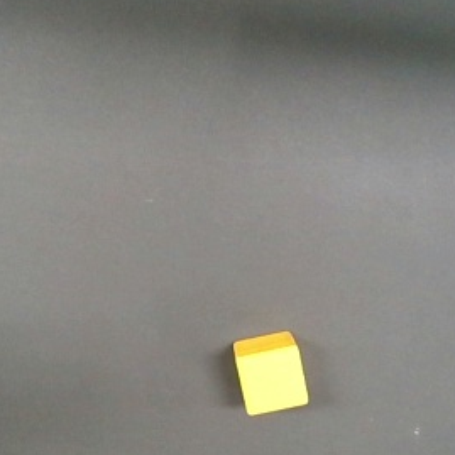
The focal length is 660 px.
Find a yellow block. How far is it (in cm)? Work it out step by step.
Location: (268, 359)
Endpoints: (263, 335), (278, 410)
Size in the image = √((278 - 263)² + (410 - 335)²) = 76 px
Actual size ≈ 6.2 cm
Depth = focal length × actual size / size in the image = 660 × 6.2 / 76 = 53.8 cm
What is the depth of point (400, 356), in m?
0.565
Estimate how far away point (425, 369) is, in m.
0.567
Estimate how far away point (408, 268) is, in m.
0.554
